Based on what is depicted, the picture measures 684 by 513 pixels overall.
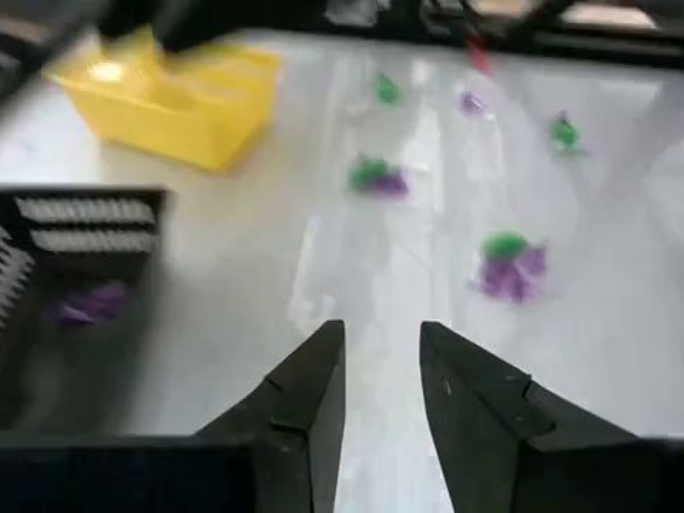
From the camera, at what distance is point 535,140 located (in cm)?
43.2

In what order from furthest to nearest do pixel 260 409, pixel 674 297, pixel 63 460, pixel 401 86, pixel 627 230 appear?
1. pixel 401 86
2. pixel 627 230
3. pixel 674 297
4. pixel 260 409
5. pixel 63 460

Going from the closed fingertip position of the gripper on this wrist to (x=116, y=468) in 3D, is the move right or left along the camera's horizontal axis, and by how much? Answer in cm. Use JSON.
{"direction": "left", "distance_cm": 2.7}

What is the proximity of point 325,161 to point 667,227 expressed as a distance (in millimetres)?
281

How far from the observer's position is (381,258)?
1.071 feet

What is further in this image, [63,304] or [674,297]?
[674,297]

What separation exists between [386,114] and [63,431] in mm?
360

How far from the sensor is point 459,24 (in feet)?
1.785

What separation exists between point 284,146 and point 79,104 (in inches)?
6.49

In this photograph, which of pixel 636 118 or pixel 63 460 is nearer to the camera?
pixel 63 460

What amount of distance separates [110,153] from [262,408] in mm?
385

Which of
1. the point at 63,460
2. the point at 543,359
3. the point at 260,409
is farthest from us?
the point at 543,359

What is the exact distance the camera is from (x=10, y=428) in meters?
0.235

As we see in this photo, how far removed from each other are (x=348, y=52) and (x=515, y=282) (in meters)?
0.340

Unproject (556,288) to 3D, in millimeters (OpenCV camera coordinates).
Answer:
(148, 22, 318)

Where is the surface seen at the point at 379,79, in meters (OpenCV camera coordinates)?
(0.039, -0.185, 0.484)

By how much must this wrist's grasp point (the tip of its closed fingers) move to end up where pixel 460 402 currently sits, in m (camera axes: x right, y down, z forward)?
(0.010, 0.005, -0.031)

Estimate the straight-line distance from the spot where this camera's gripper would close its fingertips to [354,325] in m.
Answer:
0.182

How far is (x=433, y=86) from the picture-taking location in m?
0.483

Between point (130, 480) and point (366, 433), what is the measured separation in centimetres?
22.7

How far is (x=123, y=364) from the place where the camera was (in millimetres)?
263

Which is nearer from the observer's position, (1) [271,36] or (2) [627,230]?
(2) [627,230]

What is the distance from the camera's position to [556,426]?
0.197 feet

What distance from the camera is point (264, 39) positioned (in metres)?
0.530

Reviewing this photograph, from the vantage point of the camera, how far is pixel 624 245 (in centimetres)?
34.9

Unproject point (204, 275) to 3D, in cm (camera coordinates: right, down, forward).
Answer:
(-9.2, 1.3, 30.9)

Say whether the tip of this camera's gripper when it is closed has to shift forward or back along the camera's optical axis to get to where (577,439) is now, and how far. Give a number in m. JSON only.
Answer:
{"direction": "back", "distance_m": 0.053}
